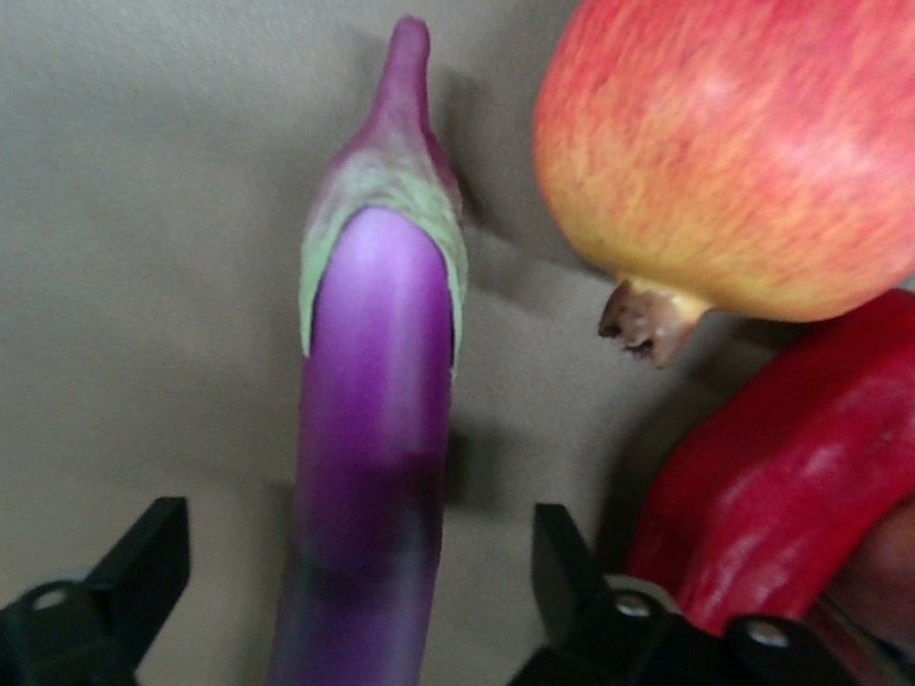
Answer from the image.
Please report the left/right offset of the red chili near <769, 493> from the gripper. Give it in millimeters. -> 90 millimeters to the right
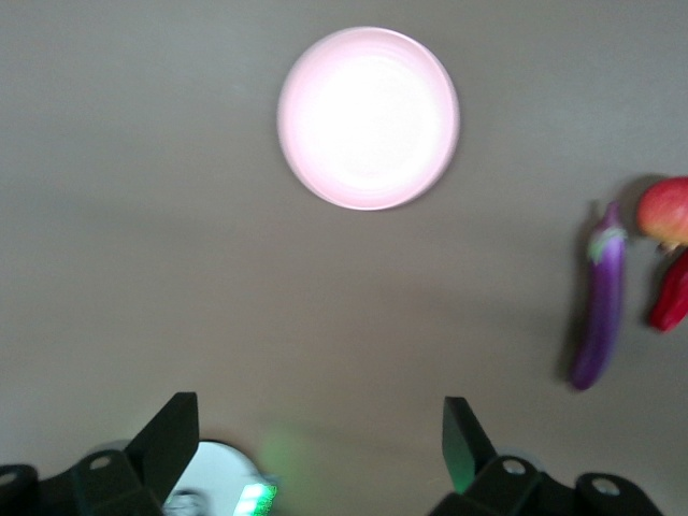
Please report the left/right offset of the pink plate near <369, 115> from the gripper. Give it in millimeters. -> 35 millimeters to the right
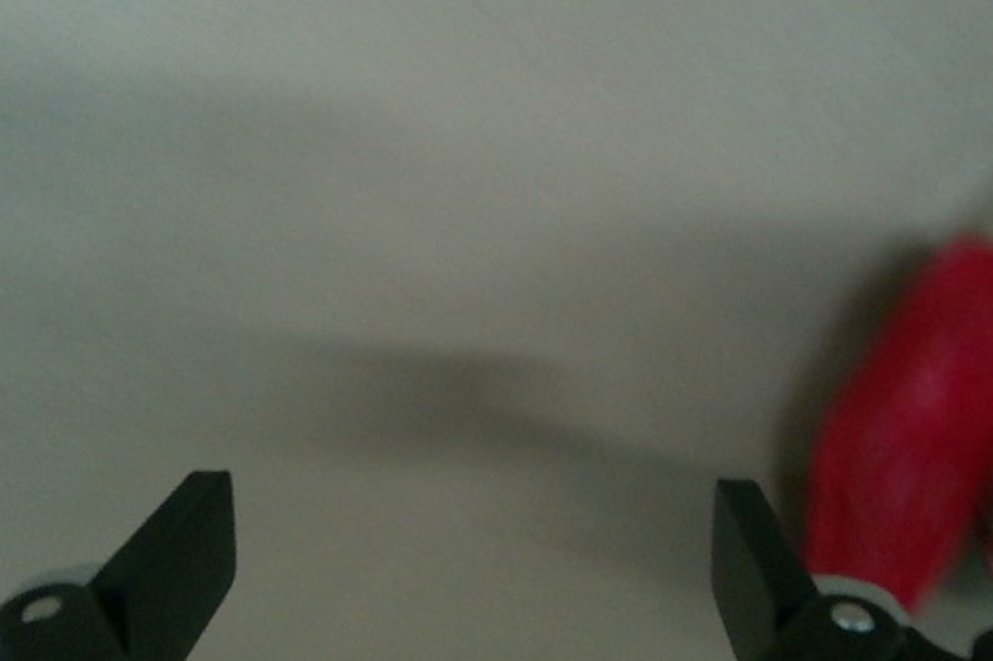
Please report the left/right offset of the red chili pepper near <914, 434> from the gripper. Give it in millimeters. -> 108 millimeters to the right
